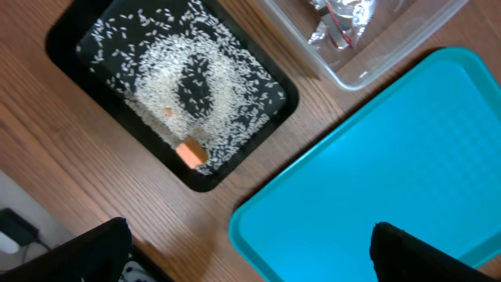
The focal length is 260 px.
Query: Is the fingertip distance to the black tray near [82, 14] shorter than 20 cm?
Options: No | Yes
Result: No
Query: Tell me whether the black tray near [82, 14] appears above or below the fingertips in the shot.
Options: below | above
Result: above
